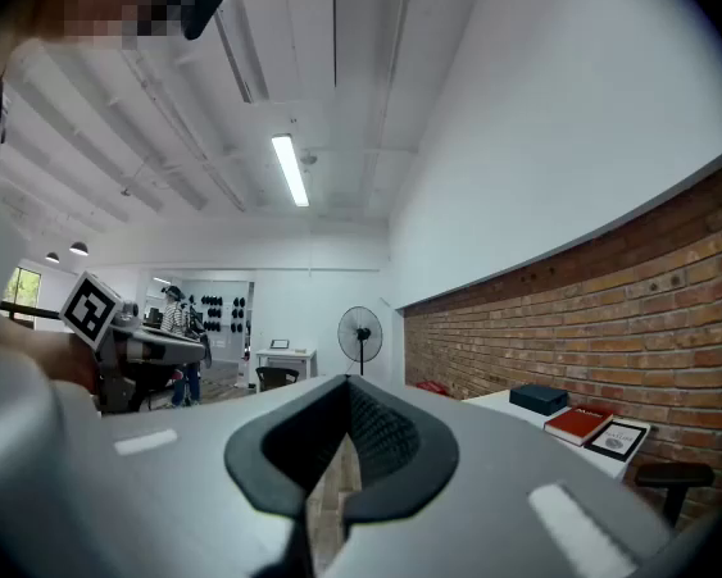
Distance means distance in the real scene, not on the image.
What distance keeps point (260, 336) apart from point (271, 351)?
0.623 metres

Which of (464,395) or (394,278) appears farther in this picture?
(394,278)

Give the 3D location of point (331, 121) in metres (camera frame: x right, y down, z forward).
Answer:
(-0.322, -1.966, 1.798)

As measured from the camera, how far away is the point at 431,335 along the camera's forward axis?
2114mm

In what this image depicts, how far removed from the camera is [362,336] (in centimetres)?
274.6

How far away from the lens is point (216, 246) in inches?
130.83

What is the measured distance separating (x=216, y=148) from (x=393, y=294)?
11.740 ft

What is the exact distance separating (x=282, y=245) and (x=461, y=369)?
3364 mm

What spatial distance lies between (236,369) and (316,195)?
3575 mm

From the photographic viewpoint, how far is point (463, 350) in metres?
1.478

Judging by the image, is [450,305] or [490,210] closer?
[490,210]

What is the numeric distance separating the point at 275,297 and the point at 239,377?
1666 millimetres

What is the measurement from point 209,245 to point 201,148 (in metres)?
2.166

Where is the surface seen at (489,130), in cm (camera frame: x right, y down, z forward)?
(77.0, -92.2, 81.9)

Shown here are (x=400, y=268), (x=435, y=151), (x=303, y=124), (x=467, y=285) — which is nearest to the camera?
(x=467, y=285)

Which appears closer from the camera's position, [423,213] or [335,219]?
[423,213]

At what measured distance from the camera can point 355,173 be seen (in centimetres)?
251.2

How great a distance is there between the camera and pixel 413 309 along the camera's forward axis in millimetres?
2745

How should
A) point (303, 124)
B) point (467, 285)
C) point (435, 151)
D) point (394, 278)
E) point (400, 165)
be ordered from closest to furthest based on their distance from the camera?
point (467, 285), point (435, 151), point (303, 124), point (400, 165), point (394, 278)

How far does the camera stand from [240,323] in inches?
132.76

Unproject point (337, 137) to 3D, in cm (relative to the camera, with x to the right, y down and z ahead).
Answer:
(-27.1, -191.5, 204.2)

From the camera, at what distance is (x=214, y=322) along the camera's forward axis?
3.348 metres

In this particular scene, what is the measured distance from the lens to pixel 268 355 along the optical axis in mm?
2529
